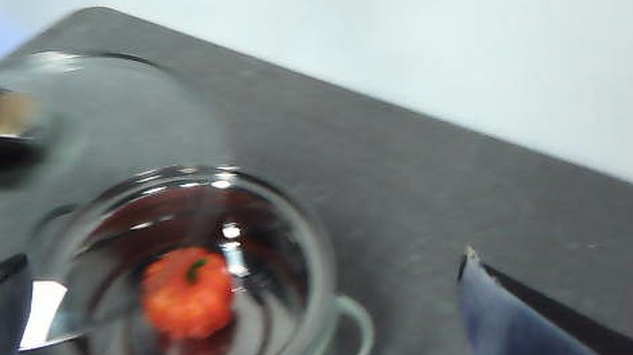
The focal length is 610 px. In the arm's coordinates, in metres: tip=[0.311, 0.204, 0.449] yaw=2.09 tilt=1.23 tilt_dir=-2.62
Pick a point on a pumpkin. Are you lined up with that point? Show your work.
Pumpkin: at (188, 293)
Going straight down, the gripper lands: below the image
Gap right in the image ≈ -0.049 m
Gap up in the image ≈ 0.220 m
Image right, in the arm's axes = (cos(yaw), sin(yaw)) = (cos(2.09), sin(2.09)) = (-0.496, 0.868)
Image up, in the arm's axes = (-sin(yaw), cos(yaw)) = (-0.868, -0.496)
Move = gap right × image right + gap up × image up = -0.049 × (-0.496, 0.868) + 0.220 × (-0.868, -0.496) = (-0.167, -0.152) m
Goal = tip + move = (0.311, 0.204) + (-0.167, -0.152) = (0.144, 0.052) m
Distance to move = √((-0.167)² + (-0.152)²) = 0.226 m
Lined up (within 0.02 m)? 0.226 ≥ 0.02, so no
